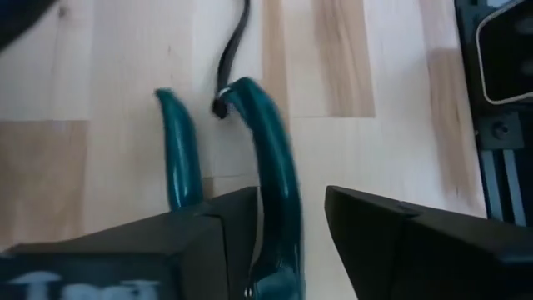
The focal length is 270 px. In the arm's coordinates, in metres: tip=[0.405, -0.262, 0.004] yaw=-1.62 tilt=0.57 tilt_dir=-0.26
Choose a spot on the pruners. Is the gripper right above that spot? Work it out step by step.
Pruners: at (271, 167)
Spot straight below the gripper: (293, 199)
Error right in the picture ≈ -0.010 m
Error up in the picture ≈ 0.014 m
Picture right, in the arm's axes = (cos(yaw), sin(yaw)) = (cos(-1.62), sin(-1.62)) = (-0.049, -0.999)
Picture up, in the arm's axes = (-sin(yaw), cos(yaw)) = (0.999, -0.049)
Move = error right × picture right + error up × picture up = -0.010 × (-0.049, -0.999) + 0.014 × (0.999, -0.049) = (0.014, 0.009) m
New position = tip + move = (0.405, -0.262) + (0.014, 0.009) = (0.419, -0.253) m
Distance to move = √(0.014² + 0.009²) = 0.017 m
Lined up (within 0.02 m)? 0.017 < 0.02, so yes
